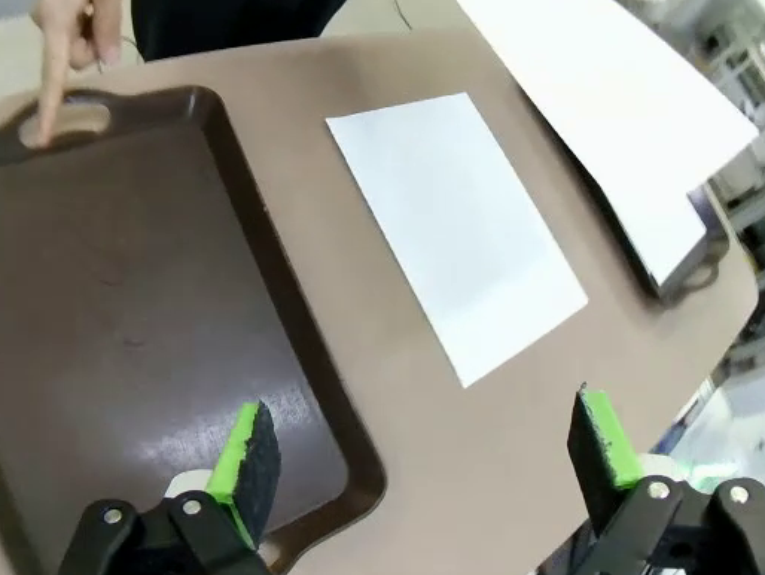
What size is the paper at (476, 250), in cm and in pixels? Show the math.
Real size ≈ 29.5 cm
Endpoints: (400, 106), (527, 346)
Apparent size = √((527 − 400)² + (346 − 106)²) = 272 px
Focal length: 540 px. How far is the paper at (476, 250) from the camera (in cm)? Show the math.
Depth = focal length × real size / apparent size = 540 × 29.5 / 272 = 58.6 cm
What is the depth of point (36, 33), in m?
1.267
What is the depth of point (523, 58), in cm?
35.5
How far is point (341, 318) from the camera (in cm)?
45.7
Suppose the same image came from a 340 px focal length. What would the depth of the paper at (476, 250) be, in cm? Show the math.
Depth = focal length × real size / apparent size = 340 × 29.5 / 272 = 36.9 cm
